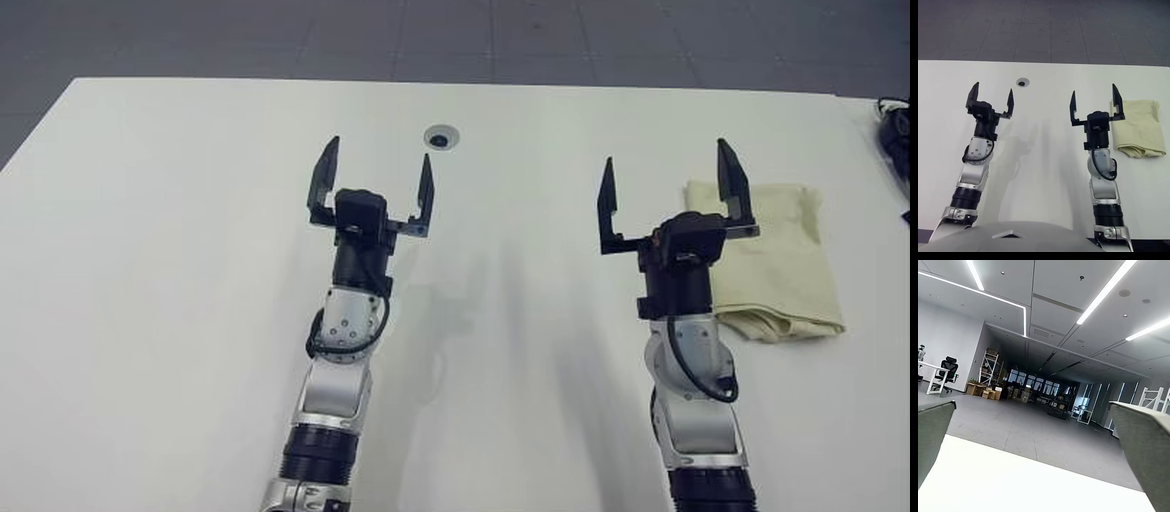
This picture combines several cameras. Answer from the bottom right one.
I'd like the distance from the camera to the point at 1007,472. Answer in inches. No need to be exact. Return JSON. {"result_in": 14}
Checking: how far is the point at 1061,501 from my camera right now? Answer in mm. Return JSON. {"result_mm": 309}
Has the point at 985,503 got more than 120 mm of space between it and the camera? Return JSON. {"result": true}
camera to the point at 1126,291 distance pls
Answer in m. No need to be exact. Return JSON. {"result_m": 2.21}
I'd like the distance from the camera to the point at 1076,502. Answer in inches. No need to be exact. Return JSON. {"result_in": 13}
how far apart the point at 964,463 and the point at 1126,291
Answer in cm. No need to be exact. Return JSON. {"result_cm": 265}
